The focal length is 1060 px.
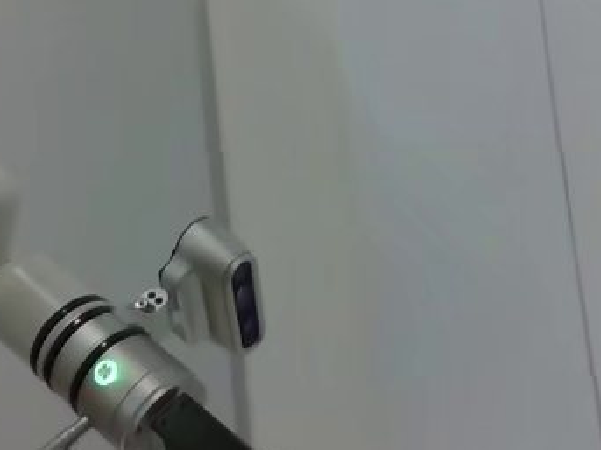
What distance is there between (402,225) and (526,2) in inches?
10.91

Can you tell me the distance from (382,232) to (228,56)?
0.48 meters

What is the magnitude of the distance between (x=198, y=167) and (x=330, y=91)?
1.489 ft

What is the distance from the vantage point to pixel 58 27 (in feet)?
5.16

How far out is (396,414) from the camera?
3.529 feet

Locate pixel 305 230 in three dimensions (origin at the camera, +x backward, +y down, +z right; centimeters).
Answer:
(-125.6, 0.6, 0.6)

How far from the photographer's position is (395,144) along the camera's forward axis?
104.2cm

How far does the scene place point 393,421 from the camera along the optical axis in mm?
1080

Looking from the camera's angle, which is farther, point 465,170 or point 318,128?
point 318,128

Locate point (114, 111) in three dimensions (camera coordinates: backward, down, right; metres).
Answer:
(-1.571, -0.169, -0.275)

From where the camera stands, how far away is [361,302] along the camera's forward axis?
113.1 cm

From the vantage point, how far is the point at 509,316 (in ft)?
2.91

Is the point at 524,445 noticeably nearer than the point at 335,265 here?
Yes

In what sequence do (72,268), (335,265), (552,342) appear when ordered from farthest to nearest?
(72,268) > (335,265) > (552,342)

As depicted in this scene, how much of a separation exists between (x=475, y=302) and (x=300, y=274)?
37.5cm

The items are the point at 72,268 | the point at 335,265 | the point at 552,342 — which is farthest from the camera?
the point at 72,268

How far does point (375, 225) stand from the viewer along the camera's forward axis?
1.09 metres

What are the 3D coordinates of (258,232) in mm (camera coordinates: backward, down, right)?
(-1393, 9, -55)

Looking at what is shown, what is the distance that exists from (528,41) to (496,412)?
12.36 inches

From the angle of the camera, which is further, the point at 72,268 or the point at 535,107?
the point at 72,268

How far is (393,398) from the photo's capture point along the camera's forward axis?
3.535ft

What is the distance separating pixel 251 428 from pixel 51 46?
0.63 m

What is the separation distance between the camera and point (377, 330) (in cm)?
110.1
